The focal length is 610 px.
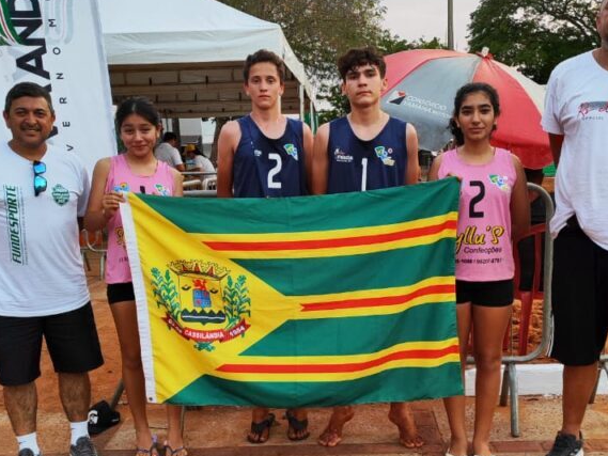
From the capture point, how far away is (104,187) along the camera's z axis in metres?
3.19

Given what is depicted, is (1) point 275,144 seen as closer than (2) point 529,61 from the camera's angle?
Yes

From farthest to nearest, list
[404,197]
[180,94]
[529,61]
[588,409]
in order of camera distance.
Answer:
1. [529,61]
2. [180,94]
3. [588,409]
4. [404,197]

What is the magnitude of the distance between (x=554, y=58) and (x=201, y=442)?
38804 mm

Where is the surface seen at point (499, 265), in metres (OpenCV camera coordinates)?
(0.96, 0.18, 2.93)

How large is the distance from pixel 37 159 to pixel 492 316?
2.39 meters

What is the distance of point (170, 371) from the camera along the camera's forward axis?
10.3ft

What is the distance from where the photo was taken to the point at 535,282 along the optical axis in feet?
13.0

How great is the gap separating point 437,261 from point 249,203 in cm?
98

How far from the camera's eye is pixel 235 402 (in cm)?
314

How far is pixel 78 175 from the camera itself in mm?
3206

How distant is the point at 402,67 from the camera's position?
21.3 ft

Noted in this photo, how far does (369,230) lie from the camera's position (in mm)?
3018

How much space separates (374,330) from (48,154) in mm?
1868

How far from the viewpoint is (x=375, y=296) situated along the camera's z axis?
304 cm

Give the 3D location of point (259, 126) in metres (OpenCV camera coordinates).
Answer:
(-0.24, -0.55, 3.28)

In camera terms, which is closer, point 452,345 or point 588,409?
point 452,345

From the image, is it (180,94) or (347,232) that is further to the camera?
(180,94)

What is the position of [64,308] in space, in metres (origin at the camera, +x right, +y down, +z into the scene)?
(-1.20, 0.40, 3.11)

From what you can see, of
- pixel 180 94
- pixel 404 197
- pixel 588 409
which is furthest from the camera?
pixel 180 94

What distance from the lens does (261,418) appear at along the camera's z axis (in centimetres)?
353

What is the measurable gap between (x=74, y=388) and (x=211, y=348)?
2.56 feet

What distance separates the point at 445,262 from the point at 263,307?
0.94 m
